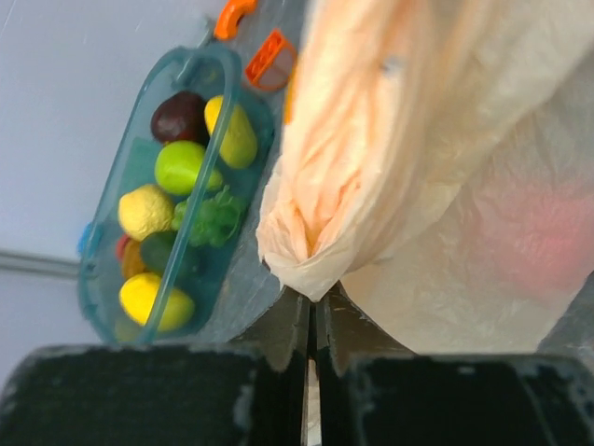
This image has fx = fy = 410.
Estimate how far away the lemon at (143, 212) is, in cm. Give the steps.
Real size: about 7.2 cm
Endpoints: (119, 222), (171, 201)
Size in pixels = sqrt((171 - 119)^2 + (222 - 201)^2) = 56 px
Depth = focal length * real size / size in pixels = 410 * 7.2 / 56 = 52.7 cm
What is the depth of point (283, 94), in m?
0.48
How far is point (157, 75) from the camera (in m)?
0.55
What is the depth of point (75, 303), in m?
0.74
